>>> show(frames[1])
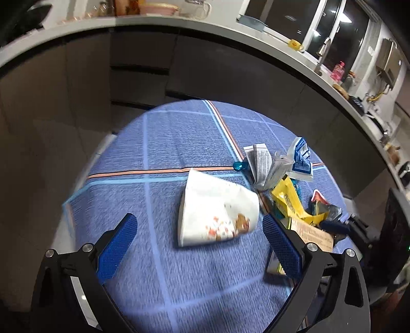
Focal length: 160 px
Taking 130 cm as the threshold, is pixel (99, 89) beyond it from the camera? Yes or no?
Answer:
no
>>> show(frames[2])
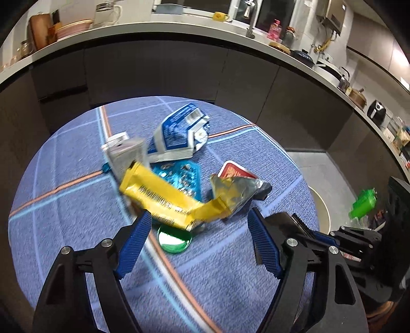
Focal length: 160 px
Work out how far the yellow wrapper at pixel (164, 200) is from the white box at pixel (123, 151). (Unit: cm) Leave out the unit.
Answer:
6.8
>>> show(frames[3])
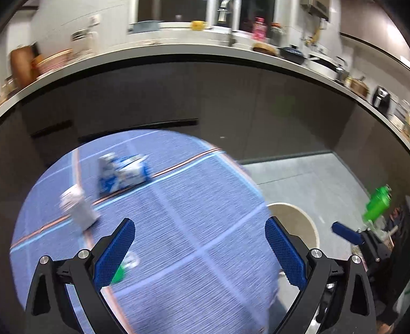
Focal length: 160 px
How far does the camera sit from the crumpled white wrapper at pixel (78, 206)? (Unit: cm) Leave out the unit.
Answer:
17.5
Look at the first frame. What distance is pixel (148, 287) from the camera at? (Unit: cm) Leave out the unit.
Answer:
12.3
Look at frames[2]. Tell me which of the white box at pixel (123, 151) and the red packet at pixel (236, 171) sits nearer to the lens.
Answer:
white box
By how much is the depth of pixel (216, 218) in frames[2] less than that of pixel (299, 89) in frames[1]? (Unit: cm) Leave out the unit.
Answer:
47.7
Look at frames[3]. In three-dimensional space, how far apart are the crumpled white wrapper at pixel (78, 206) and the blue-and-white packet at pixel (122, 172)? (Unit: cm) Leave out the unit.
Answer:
9.8
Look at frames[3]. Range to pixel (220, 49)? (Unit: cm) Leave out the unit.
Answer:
61.1
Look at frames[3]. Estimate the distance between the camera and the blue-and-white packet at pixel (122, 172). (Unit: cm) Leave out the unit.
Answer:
25.0
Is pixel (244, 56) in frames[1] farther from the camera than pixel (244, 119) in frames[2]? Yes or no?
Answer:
yes
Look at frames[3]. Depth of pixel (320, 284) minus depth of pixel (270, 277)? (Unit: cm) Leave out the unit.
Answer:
-13.8
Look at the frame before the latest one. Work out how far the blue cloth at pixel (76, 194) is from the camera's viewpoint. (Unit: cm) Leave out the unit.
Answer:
16.9
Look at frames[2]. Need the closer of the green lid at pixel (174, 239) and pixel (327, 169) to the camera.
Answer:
green lid at pixel (174, 239)
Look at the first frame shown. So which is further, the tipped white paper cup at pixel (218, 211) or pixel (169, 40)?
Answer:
pixel (169, 40)
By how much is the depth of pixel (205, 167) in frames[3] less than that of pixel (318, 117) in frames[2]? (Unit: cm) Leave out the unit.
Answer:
73.4
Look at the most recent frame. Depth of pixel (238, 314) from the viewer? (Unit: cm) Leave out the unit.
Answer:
13.8
